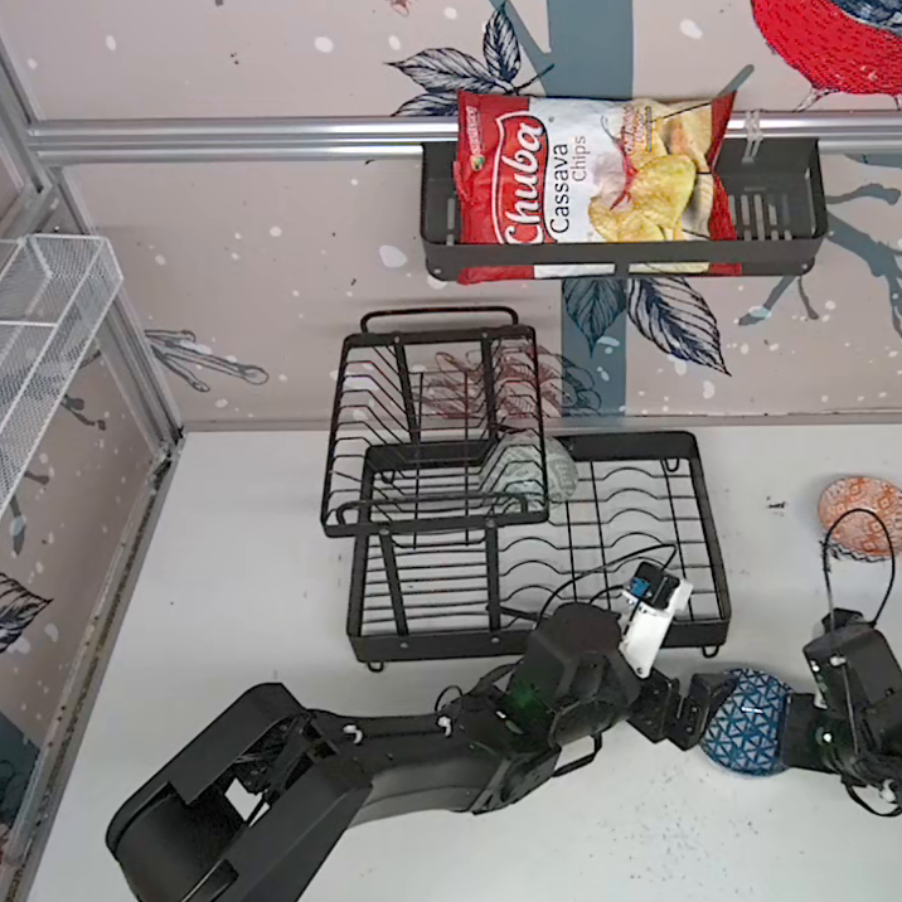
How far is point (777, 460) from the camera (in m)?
1.222
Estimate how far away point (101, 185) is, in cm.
103.0
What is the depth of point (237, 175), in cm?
103.2
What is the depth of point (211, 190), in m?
1.038
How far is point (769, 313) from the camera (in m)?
1.178
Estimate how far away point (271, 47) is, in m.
0.924
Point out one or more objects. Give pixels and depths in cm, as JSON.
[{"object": "red cassava chips bag", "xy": [532, 171], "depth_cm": 90.9}]
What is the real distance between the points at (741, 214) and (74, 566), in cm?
91.0
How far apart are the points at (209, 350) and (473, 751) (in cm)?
79.5
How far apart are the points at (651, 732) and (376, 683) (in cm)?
34.3
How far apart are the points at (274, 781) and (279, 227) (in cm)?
74.9
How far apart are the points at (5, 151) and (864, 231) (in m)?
0.948
